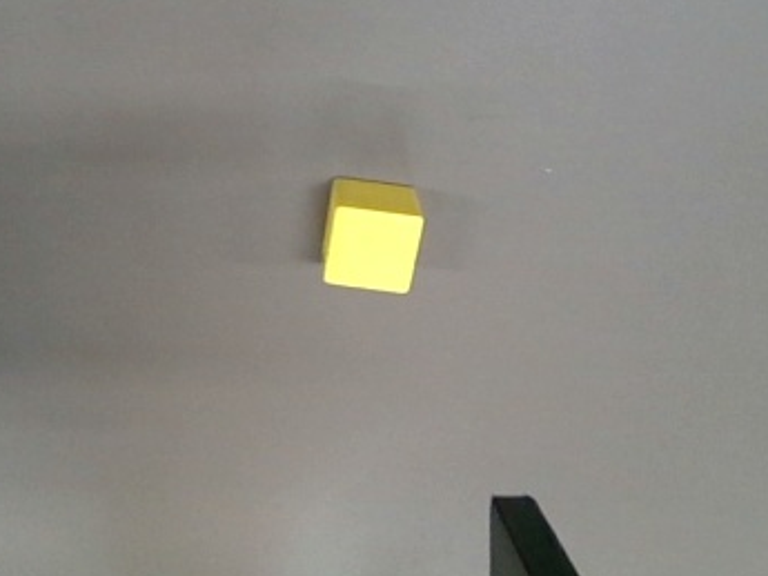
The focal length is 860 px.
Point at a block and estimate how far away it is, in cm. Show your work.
Position in the image: (372, 234)
Edges: (365, 290), (380, 182)
Size in the image = sqrt((380 - 365)**2 + (290 - 182)**2) = 109 px
Actual size ~ 6.5 cm
Distance = focal length * actual size / size in the image = 860 * 6.5 / 109 = 51.3 cm
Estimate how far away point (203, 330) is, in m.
0.565
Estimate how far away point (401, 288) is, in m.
0.498
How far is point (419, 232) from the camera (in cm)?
48.6
